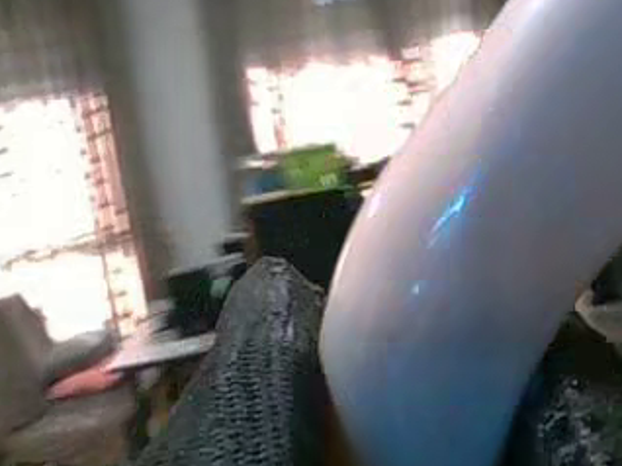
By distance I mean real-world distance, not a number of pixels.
The point at column 484, row 128 and the point at column 519, row 85 are 0.5 centimetres apart.
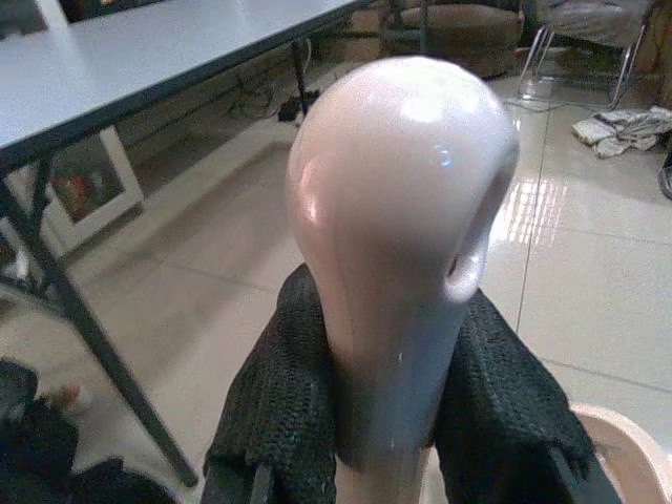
The point at column 467, row 393 and the point at column 288, row 351 are 2.8 centimetres apart.
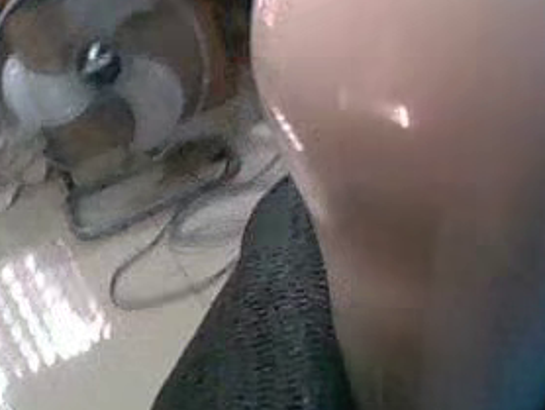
The point at column 542, row 287 and the point at column 483, row 136 are 1.2 centimetres apart.
